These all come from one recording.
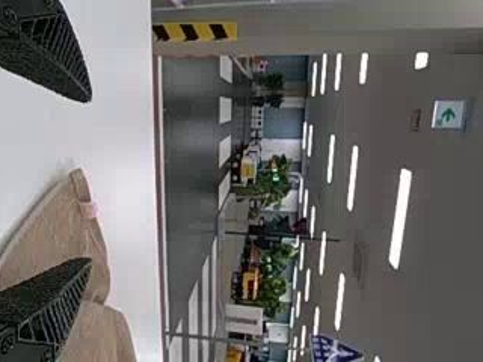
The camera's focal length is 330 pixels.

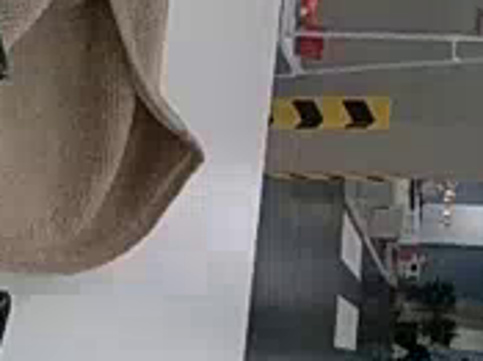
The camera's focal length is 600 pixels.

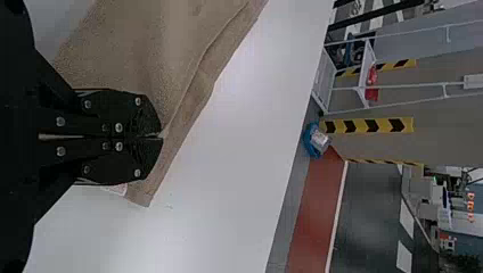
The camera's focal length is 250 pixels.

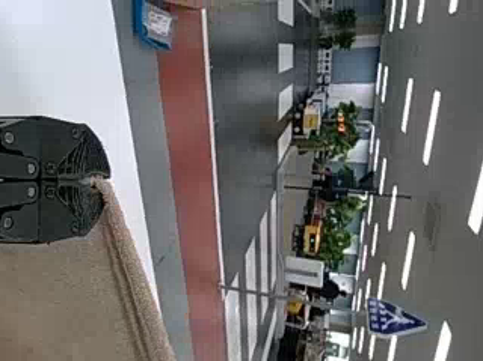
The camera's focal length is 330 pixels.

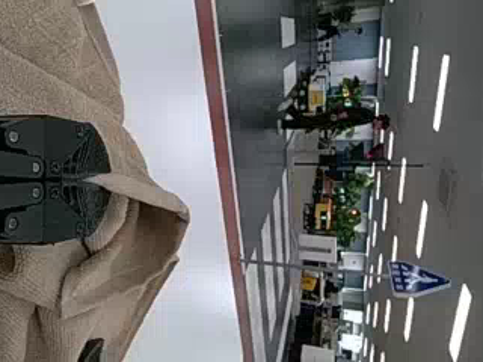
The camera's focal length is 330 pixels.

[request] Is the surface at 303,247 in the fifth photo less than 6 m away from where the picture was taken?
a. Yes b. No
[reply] b
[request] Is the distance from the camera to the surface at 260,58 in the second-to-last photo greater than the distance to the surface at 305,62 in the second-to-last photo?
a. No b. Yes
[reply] a
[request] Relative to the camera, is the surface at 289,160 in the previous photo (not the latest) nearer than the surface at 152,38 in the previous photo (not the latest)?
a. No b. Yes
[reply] a
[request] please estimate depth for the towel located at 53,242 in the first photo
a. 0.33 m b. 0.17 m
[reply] a
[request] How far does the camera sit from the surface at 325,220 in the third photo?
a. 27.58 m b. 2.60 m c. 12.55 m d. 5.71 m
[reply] b
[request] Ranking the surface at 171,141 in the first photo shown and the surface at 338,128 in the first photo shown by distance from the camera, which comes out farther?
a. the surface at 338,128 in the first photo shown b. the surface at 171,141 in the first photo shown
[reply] a
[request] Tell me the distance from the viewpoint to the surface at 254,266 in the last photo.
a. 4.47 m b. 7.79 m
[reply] a
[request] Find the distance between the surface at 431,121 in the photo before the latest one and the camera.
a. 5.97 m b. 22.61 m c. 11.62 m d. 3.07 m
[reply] a
